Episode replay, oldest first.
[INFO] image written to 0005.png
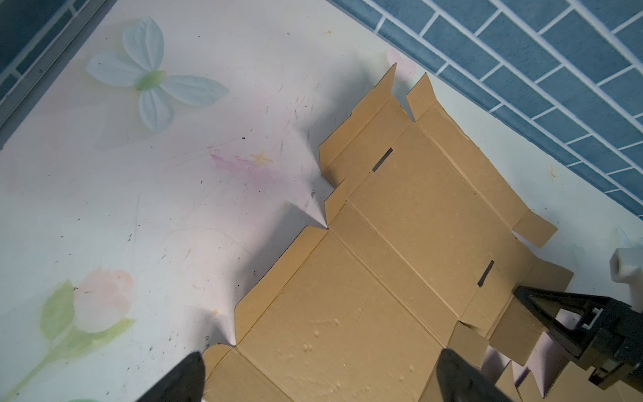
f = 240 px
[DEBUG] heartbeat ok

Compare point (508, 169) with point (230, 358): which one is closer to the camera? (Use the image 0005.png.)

point (230, 358)

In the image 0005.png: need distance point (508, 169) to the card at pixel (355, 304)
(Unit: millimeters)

348mm

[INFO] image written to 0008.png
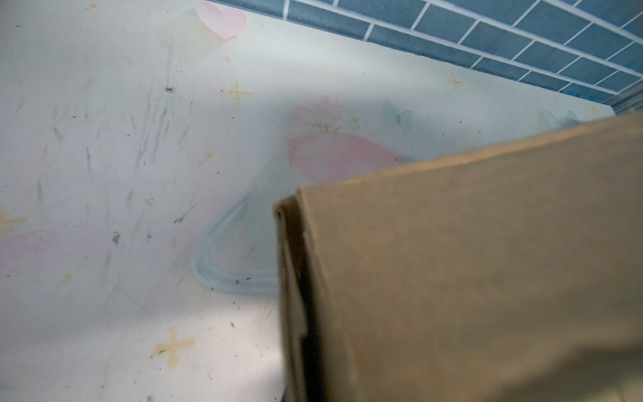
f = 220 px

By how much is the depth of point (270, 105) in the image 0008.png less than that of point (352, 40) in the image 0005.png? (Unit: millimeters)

117mm

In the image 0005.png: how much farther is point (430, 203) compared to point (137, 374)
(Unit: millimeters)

139mm

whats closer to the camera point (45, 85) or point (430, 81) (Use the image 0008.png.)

point (45, 85)

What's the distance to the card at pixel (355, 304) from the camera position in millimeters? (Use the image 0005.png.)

250mm

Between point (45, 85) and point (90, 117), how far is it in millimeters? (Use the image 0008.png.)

43mm

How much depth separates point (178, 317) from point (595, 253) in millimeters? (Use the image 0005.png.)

232mm

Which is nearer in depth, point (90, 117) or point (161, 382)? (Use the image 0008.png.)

point (161, 382)

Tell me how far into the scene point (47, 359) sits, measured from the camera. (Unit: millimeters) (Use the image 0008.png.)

139mm

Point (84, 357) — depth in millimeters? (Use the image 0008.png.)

144mm

